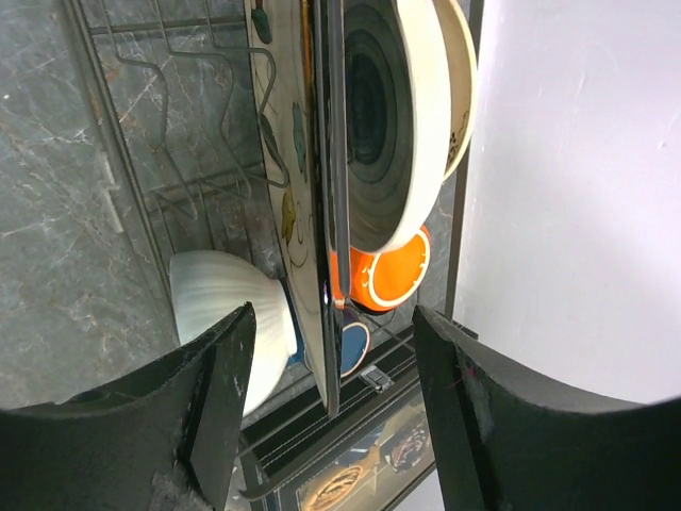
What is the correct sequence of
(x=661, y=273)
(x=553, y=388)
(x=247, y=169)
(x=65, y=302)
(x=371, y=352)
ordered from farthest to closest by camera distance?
(x=371, y=352) > (x=661, y=273) > (x=247, y=169) > (x=65, y=302) > (x=553, y=388)

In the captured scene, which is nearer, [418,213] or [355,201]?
[418,213]

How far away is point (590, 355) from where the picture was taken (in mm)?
538

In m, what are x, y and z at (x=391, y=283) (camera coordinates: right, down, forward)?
(0.043, 0.022, 0.341)

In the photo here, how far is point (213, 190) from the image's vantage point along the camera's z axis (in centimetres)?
32.4

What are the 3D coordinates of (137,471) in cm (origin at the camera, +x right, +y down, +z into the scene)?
(-3.0, 3.3, 6.2)

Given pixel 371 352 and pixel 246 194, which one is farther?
pixel 371 352

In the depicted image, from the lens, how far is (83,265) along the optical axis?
0.283 metres

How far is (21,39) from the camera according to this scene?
0.223 metres

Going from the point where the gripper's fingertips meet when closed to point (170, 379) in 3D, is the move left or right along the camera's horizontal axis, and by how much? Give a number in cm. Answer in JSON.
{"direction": "left", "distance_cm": 3.1}

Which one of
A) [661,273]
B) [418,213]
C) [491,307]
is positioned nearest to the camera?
[418,213]

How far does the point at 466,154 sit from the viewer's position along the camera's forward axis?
0.542 metres

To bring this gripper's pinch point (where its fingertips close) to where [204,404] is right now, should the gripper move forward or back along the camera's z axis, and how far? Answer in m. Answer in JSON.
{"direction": "back", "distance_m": 0.056}

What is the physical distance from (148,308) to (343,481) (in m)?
0.318

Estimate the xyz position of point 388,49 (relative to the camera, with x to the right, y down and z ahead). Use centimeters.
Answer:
(2.6, -10.9, 21.8)

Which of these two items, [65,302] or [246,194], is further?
[246,194]

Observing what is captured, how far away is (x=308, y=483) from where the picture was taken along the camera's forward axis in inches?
16.91

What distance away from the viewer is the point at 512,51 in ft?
1.559

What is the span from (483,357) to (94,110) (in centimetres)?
26.9

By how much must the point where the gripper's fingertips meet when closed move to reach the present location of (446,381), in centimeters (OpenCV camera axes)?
(2.9, 1.0, -4.5)

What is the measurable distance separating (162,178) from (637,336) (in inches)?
21.10

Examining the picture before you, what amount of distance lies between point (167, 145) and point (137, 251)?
8.1cm

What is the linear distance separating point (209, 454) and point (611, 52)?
19.56 inches

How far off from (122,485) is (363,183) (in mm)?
248

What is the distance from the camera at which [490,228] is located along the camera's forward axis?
1.921ft

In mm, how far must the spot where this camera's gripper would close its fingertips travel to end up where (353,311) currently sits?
203

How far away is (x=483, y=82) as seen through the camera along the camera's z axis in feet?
1.650
